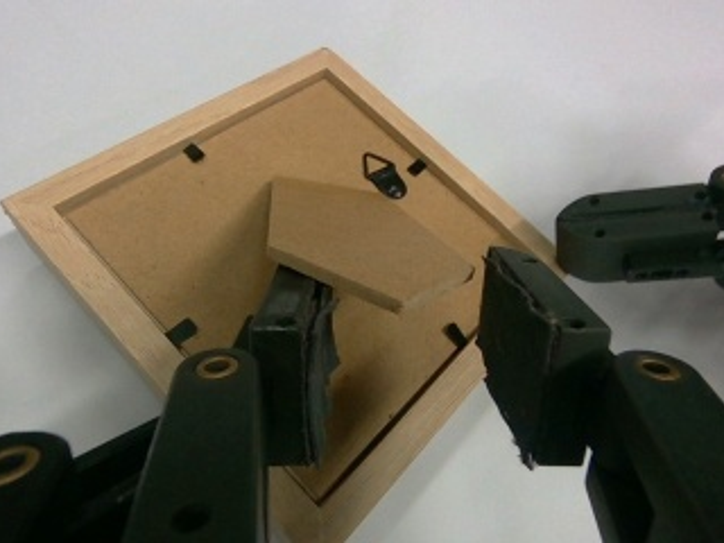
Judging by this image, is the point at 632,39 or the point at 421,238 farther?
the point at 632,39

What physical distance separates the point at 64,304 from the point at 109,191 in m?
0.038

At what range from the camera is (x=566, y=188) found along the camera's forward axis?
0.224m

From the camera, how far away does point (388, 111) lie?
175 mm

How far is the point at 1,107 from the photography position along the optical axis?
0.174m

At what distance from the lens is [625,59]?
0.288m

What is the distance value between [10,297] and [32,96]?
8.2 cm

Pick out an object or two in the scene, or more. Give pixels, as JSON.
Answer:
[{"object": "metal hanger", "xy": [381, 173]}]

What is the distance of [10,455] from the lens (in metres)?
0.057

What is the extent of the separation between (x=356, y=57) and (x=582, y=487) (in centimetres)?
20.0

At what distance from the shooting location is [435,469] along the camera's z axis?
0.496 ft

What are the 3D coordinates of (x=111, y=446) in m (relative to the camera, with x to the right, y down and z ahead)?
(-0.034, 0.024, 0.066)

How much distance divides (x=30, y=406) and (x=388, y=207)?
11.3cm

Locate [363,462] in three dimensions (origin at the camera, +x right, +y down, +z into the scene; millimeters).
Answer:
(0, 46, 118)

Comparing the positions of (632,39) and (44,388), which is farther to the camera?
(632,39)

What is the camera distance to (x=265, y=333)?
7.5 centimetres

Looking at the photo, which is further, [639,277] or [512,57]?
[512,57]

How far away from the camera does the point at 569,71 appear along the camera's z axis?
268 millimetres
